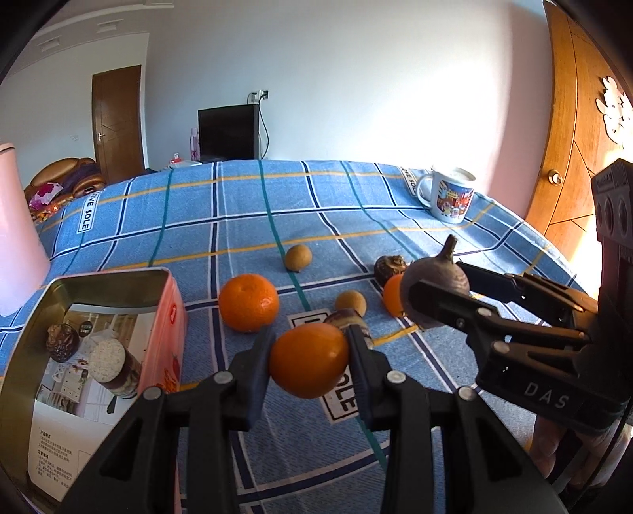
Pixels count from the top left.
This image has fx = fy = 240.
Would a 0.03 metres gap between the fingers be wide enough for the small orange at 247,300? no
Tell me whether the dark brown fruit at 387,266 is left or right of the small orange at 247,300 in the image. right
